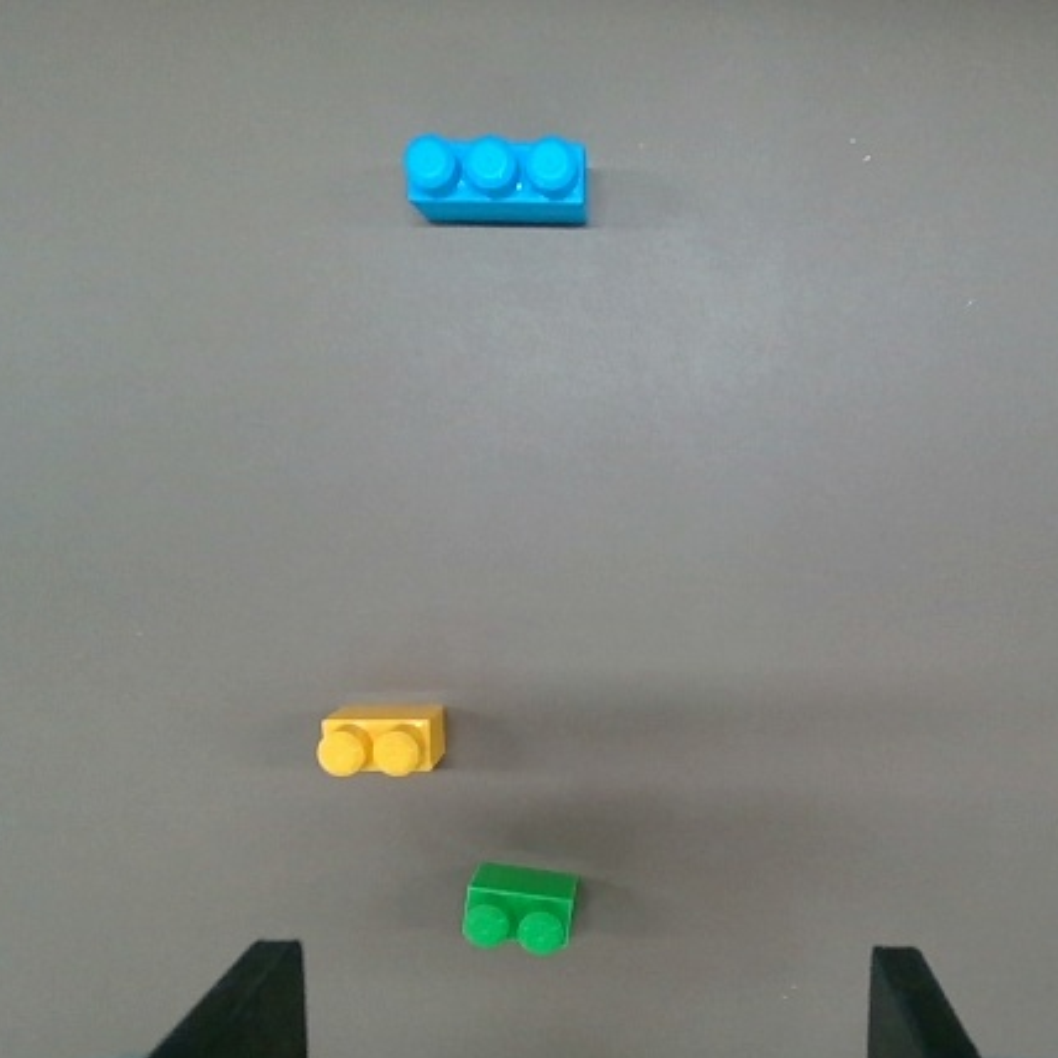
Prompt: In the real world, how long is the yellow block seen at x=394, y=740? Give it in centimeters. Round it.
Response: 7

